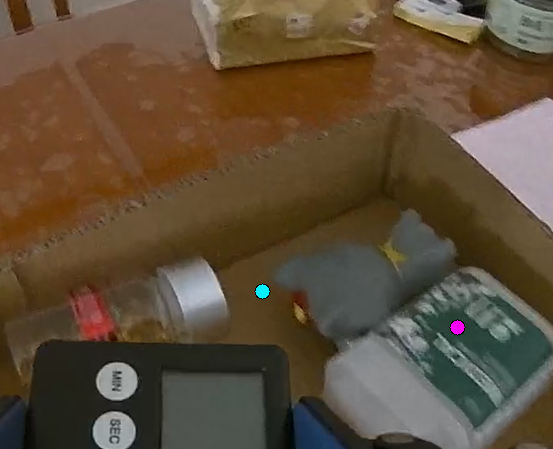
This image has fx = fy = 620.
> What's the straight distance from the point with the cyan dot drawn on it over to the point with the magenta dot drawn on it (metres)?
0.105 m
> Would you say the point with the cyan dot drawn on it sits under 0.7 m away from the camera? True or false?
true
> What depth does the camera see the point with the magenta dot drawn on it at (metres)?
0.234 m
